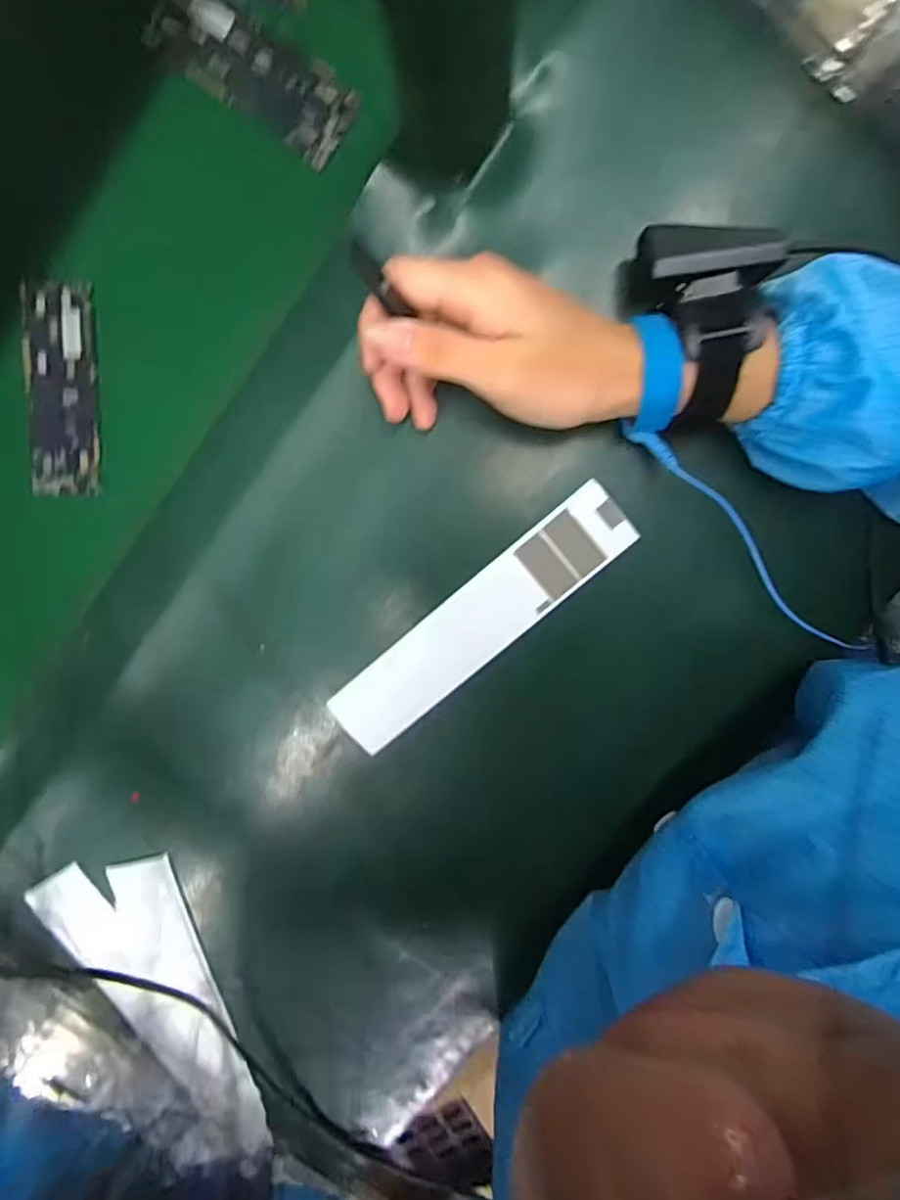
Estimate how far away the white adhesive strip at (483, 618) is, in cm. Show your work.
Endpoints: (343, 732), (617, 505)
Physical span ≈ 22.3 cm
Apparent span = √((617 - 343)² + (732 - 505)²) = 356 px
Focal length ≈ 580 px
Distance = focal length × physical span / apparent span = 580 × 22.3 / 356 = 36.3 cm
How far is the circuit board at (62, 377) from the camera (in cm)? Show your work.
Endpoints: (55, 283), (69, 496)
Physical span ≈ 13.3 cm
Apparent span = √((69 - 55)² + (496 - 283)²) = 213 px
Distance = focal length × physical span / apparent span = 580 × 13.3 / 213 = 36.2 cm
